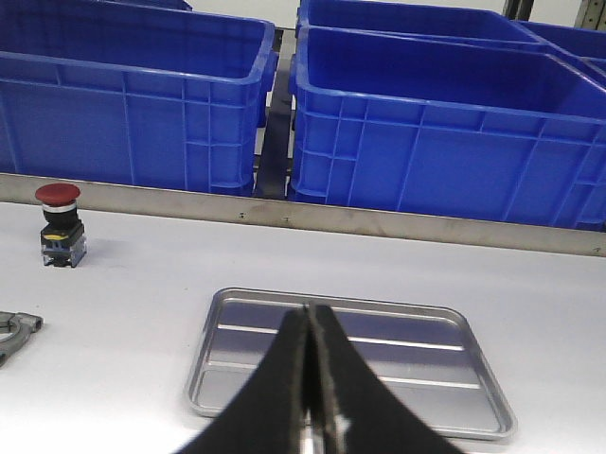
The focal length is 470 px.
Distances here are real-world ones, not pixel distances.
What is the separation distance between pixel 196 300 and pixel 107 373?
108 mm

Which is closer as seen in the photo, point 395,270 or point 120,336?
point 120,336

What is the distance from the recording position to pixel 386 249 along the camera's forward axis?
571 mm

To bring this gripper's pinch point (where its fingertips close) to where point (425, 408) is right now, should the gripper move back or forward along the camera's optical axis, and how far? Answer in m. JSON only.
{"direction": "forward", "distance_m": 0.231}

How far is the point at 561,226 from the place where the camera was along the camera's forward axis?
608mm

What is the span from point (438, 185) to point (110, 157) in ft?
1.313

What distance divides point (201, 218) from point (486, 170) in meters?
0.355

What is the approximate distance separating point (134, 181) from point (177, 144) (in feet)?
0.257

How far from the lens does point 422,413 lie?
0.342 m

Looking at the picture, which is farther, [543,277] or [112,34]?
[112,34]

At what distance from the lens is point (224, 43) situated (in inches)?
30.48

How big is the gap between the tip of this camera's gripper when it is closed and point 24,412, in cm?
28.4

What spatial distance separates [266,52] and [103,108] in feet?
0.701

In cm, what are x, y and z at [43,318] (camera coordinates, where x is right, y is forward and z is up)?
(-21.6, 39.5, -8.6)

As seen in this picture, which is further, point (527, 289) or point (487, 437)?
point (527, 289)

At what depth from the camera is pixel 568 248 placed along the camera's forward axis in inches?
24.01

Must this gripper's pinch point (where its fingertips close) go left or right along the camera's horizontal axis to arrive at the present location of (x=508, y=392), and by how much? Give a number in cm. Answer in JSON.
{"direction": "right", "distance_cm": 16.3}

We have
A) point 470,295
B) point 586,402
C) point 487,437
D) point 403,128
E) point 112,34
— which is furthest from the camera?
point 112,34

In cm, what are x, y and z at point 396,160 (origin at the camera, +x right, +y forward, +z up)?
(11.5, 55.8, 6.7)

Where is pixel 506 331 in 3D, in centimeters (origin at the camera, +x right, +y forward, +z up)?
(19.7, 44.9, -11.0)

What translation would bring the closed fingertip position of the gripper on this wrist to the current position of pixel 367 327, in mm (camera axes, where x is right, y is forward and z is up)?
(59, 307, -69)

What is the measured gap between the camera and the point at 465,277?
53.0cm

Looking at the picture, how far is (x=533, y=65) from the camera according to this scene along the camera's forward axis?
797mm

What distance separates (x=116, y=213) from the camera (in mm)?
579

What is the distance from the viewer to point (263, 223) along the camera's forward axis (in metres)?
0.594

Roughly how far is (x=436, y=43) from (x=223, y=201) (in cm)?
46.3

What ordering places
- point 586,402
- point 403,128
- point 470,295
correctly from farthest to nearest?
1. point 403,128
2. point 470,295
3. point 586,402
